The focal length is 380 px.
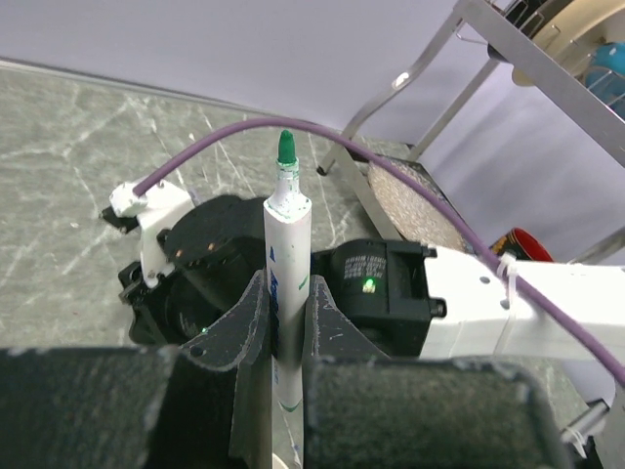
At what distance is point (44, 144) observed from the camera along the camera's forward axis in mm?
482

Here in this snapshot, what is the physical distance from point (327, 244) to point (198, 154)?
25.1 cm

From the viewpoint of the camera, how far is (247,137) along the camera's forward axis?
700 mm

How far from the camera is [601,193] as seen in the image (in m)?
0.715

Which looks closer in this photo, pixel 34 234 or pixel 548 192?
pixel 34 234

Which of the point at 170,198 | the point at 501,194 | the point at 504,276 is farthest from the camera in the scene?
the point at 501,194

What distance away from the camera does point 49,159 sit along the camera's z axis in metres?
0.472

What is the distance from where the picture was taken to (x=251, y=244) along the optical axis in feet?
0.694

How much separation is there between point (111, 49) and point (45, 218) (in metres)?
0.328

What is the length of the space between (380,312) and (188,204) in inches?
6.84

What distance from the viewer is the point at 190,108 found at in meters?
0.671

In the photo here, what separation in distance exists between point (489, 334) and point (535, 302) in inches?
1.31

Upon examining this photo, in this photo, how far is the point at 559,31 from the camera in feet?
1.526

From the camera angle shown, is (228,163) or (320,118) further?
(320,118)

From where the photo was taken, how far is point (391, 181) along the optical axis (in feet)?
2.509

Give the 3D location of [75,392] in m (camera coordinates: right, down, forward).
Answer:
(-0.020, 0.013, 0.031)

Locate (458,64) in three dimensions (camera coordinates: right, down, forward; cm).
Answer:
(34.1, -39.8, 87.7)

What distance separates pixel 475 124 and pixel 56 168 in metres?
0.854

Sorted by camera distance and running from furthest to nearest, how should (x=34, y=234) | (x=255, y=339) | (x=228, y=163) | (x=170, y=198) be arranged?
(x=228, y=163)
(x=34, y=234)
(x=170, y=198)
(x=255, y=339)

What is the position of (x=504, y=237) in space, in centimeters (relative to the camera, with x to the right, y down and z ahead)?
(34.4, 0.2, 67.8)

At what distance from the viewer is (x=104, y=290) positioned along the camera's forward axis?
0.407 meters

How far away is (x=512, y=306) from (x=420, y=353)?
62 mm

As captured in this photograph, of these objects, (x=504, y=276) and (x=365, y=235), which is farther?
(x=365, y=235)
